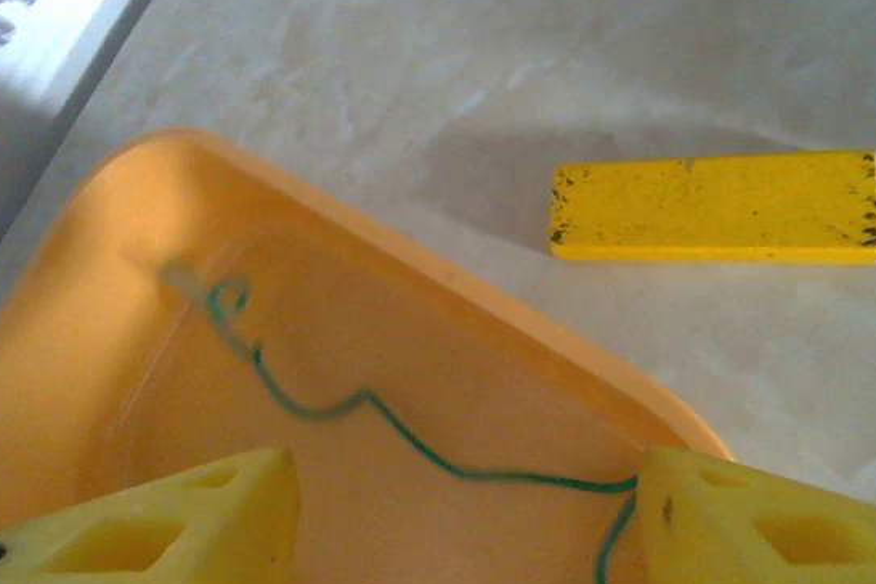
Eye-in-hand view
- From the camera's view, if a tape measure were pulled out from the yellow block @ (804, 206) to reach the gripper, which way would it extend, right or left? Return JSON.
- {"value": "left"}
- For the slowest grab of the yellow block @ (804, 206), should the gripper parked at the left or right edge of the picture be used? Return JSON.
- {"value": "left"}
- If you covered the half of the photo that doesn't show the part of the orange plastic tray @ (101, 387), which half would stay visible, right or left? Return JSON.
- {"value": "left"}
